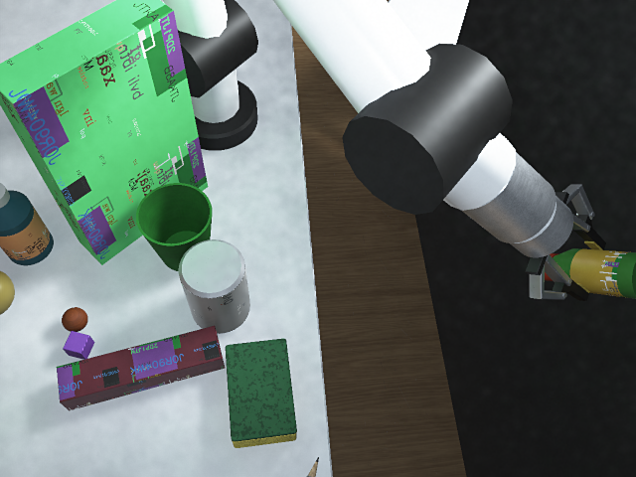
the cup near (174, 221) distance from viewpoint = 81 cm
more distant: the bottle near (600, 270) or the spot at (112, 237) = the spot at (112, 237)
the can near (216, 284) to the cup near (174, 221) dist = 17 cm
range to the spot at (342, 105) = 195 cm
